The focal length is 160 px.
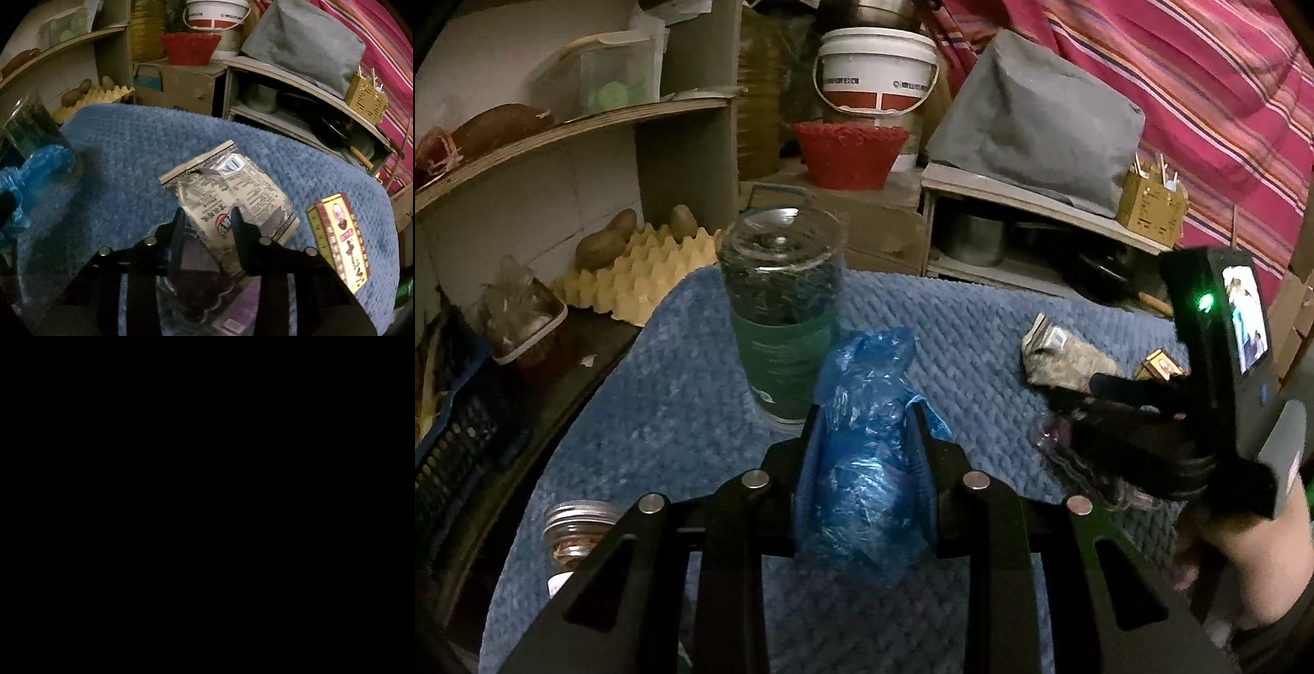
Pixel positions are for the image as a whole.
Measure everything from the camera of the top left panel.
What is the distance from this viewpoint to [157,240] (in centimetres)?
7.8

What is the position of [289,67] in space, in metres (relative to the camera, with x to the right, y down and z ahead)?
(0.320, -0.396, 0.461)

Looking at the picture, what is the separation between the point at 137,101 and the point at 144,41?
11.28 inches

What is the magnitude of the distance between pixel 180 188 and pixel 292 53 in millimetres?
627

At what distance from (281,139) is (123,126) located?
0.237m

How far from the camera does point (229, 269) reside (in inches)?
4.17

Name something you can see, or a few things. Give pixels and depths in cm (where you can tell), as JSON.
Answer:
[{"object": "purple wrapper", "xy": [232, 307]}, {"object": "worktop", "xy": [134, 144], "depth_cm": 19.1}, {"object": "grey packet", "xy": [232, 191], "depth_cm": 13.5}, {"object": "yellow box", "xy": [341, 240]}]

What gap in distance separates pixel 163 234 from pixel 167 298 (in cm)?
6.3

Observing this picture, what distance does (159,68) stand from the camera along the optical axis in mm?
450

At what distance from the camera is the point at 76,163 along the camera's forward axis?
158mm

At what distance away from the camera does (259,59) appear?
21.21 inches

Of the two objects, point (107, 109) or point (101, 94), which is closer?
point (107, 109)

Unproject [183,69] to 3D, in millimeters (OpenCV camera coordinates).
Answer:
(-76, -325, 434)

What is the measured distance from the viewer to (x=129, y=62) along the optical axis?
1.448 ft

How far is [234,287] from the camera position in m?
0.097

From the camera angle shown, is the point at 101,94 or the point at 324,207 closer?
the point at 324,207

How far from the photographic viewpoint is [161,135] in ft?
0.658

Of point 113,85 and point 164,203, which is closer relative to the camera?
point 164,203
